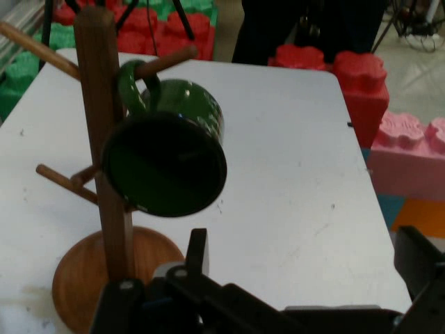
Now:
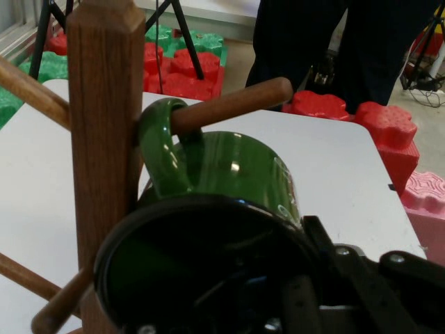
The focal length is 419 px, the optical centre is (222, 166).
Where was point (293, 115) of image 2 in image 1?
[272, 68]
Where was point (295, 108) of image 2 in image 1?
[277, 61]
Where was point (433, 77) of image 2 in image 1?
[429, 21]
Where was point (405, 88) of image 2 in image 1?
[400, 35]
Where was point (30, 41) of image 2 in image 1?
[38, 15]
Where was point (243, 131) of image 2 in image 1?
[226, 84]
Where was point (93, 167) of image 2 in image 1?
[94, 102]
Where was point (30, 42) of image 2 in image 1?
[38, 15]
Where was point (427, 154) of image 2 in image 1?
[419, 98]
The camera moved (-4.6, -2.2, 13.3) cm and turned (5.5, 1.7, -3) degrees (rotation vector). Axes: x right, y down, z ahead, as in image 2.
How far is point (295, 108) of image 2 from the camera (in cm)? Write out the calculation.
Same point in image 1: (277, 61)
Lens distortion: small
Corrected for the turn = (277, 61) rotated by (-5.5, -1.7, 3) degrees = (268, 106)
Shift in x = 268 − 295 = -27 px
Pixels from centre = 268 − 222 = 46 px
Depth = (focal length × move right − pixels from centre × move ahead) / shift = (419 × (-4.6) − 46 × 13.3) / (-27) = (-1927.4 − 611.8) / (-27) = -2539.2 / (-27) = 94.0 cm
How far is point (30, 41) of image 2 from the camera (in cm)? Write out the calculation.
Same point in image 1: (38, 15)
Lens distortion: small
Corrected for the turn = (38, 15) rotated by (-5.5, -1.7, 3) degrees = (36, 48)
Shift in y = 48 − 41 = 7 px, too small to triangulate
Estimated depth ≈ 94.2 cm
